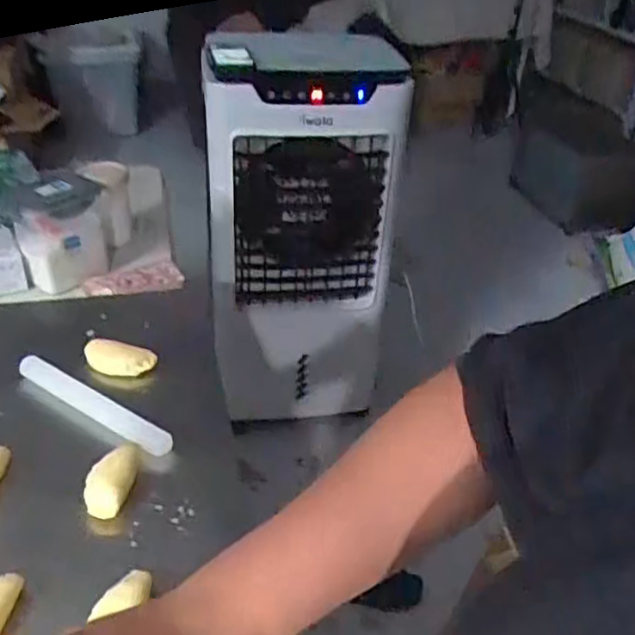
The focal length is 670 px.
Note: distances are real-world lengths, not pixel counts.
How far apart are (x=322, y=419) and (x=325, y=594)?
1605 millimetres

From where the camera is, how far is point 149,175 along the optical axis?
1.457 metres

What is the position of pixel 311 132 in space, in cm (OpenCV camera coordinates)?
(-1.2, -38.2, 137.5)

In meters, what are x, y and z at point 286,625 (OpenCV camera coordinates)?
(-0.014, 0.140, 0.303)

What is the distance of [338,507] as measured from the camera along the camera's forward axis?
34.3cm

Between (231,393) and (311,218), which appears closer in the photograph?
(311,218)

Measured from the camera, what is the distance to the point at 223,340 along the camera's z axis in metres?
1.713

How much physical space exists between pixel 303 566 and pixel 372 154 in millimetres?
1242

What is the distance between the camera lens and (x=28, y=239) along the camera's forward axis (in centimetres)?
102.2

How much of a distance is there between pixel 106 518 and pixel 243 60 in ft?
3.262

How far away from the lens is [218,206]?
149.2 centimetres

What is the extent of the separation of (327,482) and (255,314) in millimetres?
1330

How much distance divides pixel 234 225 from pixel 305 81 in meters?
0.342

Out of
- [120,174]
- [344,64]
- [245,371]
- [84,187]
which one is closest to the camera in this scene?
[84,187]

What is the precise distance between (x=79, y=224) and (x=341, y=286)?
0.776 meters

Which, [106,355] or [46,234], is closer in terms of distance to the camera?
[106,355]

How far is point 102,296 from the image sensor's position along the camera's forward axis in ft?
3.379

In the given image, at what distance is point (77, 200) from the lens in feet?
3.292

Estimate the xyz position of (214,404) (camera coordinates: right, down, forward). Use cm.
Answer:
(-28.0, 23.8, 182.3)

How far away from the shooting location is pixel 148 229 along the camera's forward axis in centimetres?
138.7

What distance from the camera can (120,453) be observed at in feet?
2.183

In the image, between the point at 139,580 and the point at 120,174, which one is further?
the point at 120,174

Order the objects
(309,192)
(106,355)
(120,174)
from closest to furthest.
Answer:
(106,355), (120,174), (309,192)
